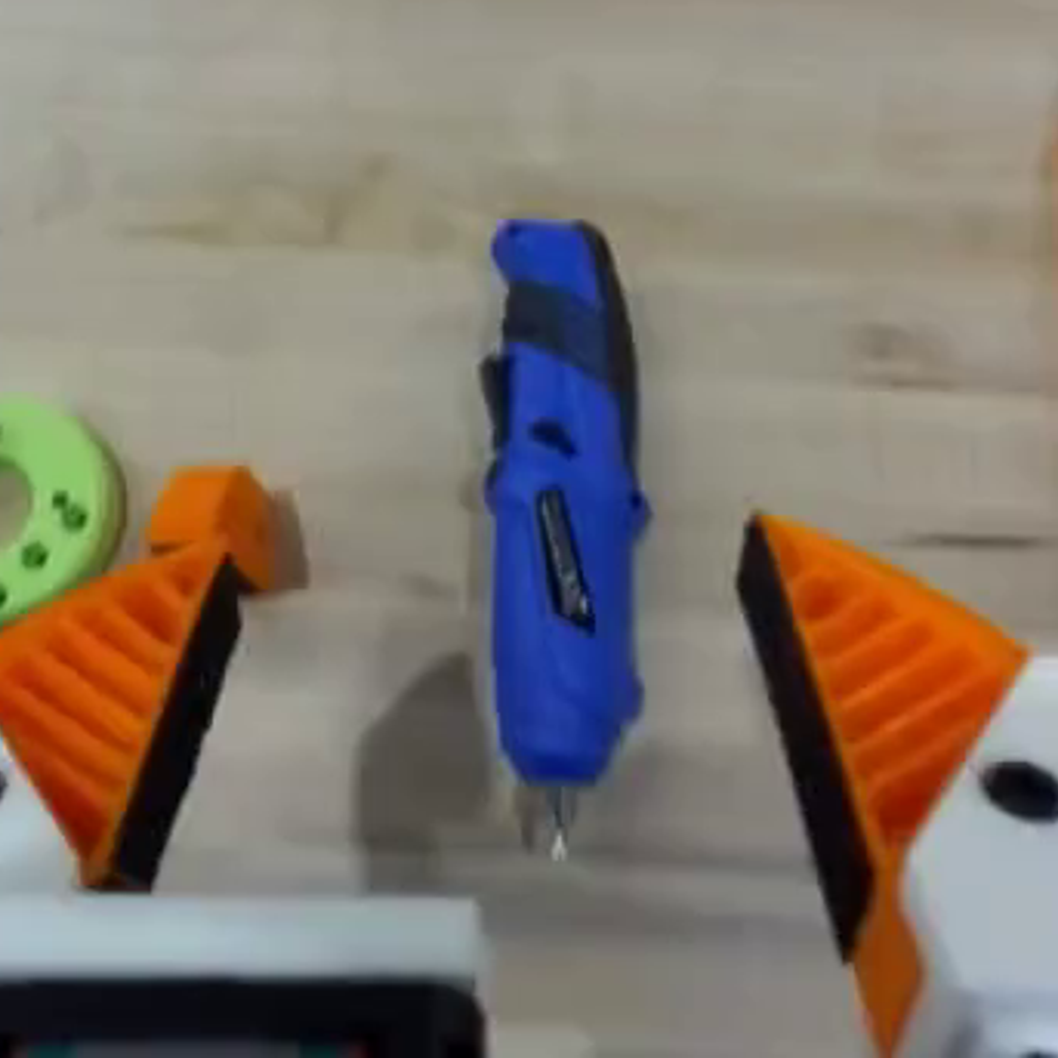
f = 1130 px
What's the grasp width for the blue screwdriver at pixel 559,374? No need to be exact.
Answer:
approximately 5 centimeters
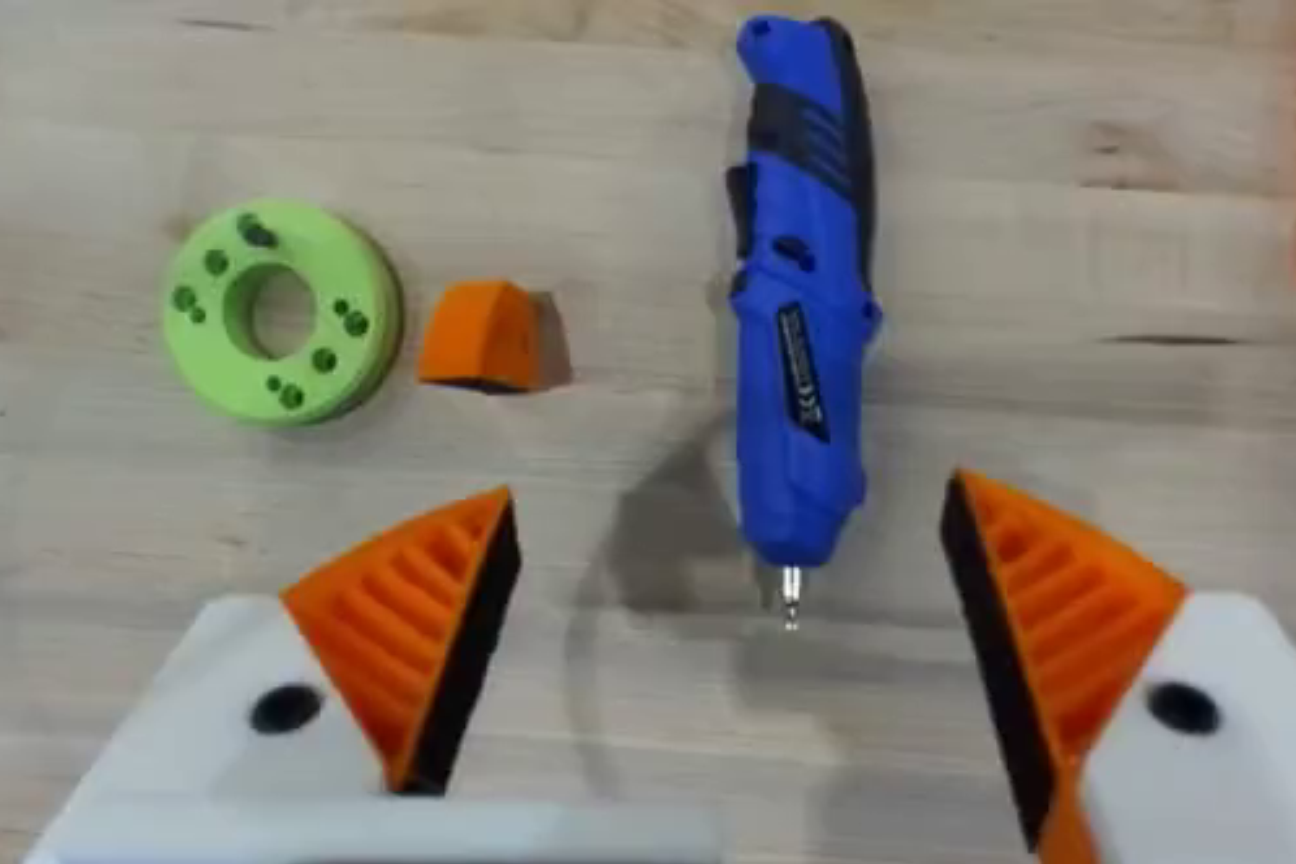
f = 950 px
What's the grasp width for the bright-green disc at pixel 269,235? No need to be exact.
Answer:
approximately 9 centimeters
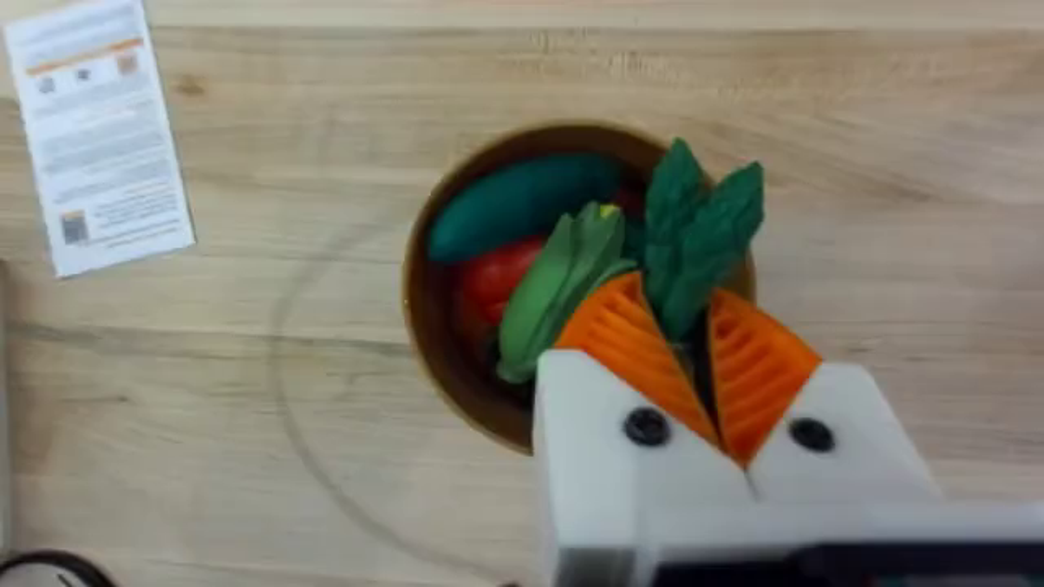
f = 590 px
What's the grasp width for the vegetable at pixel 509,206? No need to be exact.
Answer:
approximately 3 centimeters
